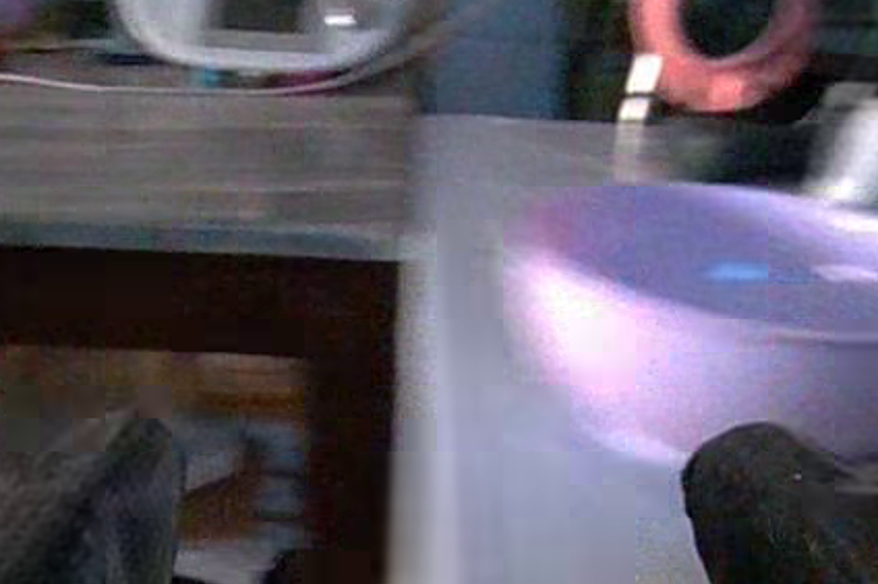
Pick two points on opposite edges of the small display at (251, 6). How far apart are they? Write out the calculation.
Real size ≈ 7.9 cm
Edges: (219, 5), (306, 10)
Size in the image = sqrt((306 - 219)^2 + (10 - 5)^2) = 87 px
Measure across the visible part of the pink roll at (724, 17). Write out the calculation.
Real size ≈ 13.1 cm
Edges: (632, 17), (814, 17)
Size in the image = 814 - 632 = 182 px
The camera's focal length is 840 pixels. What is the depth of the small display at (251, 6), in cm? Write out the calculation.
Distance = focal length * real size / size in the image = 840 * 7.9 / 87 = 76.3 cm
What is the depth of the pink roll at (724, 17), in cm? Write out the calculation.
Distance = focal length * real size / size in the image = 840 * 13.1 / 182 = 60.5 cm
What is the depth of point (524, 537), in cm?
22.1
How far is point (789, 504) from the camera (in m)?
0.08
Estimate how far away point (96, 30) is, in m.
0.91
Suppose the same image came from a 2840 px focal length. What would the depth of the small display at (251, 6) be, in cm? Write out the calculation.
Distance = focal length * real size / size in the image = 2840 * 7.9 / 87 = 257.9 cm
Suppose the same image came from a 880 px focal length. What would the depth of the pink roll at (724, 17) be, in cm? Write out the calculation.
Distance = focal length * real size / size in the image = 880 * 13.1 / 182 = 63.3 cm
